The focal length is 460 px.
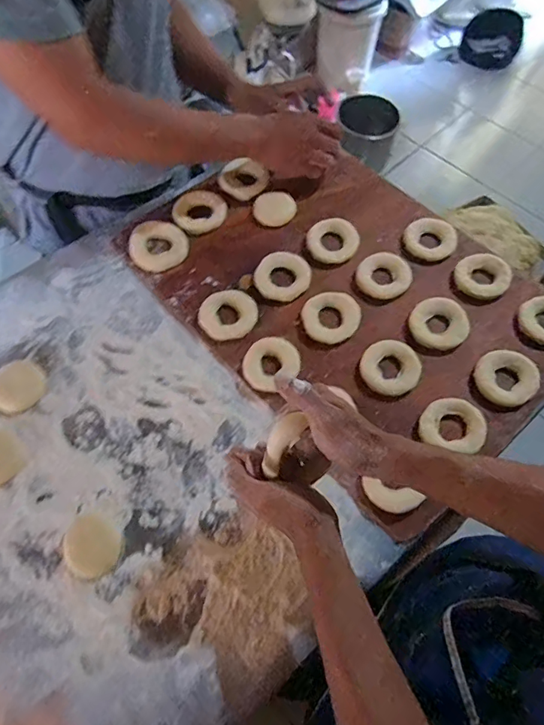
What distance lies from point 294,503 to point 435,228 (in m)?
0.49

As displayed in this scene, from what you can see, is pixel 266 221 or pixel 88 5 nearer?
pixel 88 5

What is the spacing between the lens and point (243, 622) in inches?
18.62

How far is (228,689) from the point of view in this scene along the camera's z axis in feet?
1.47

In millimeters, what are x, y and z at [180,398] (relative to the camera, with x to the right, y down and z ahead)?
(-118, 47, 594)

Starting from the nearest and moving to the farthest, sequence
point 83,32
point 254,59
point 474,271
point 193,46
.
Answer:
point 83,32, point 474,271, point 193,46, point 254,59

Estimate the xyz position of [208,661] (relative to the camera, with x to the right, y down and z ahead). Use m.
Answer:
(-0.064, 0.298, 0.459)

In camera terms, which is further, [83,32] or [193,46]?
[193,46]

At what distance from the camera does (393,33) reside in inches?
92.21

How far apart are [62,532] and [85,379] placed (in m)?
0.19

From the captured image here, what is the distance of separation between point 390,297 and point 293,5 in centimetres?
155.7

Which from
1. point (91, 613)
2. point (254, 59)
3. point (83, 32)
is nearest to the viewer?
point (91, 613)

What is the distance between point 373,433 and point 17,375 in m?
0.46

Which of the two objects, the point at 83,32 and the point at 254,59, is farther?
the point at 254,59

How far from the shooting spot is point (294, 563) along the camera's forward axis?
1.639 ft

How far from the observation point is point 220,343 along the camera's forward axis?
62.9cm

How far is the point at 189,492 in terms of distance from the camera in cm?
54.0

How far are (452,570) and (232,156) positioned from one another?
0.65m

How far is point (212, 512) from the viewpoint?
20.82 inches

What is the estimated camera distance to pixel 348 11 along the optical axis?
7.059 ft

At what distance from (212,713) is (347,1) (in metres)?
2.67

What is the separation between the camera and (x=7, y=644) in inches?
18.37

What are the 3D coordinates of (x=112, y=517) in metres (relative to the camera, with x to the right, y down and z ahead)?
(-0.181, 0.176, 0.524)
